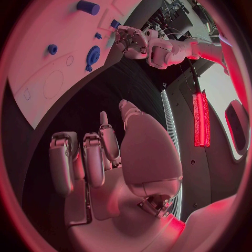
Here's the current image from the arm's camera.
How far does the camera sit from the gear located at [93, 54]? Round it. Write numbers in words.
Answer:
Seventeen centimetres
Is the surface at [67, 88] located more distant from the camera compared to the surface at [80, 55]?
Answer:
Yes
How far does the camera sit from the surface at [88, 69]? Round it. Write numbers in words.
Answer:
Twenty centimetres
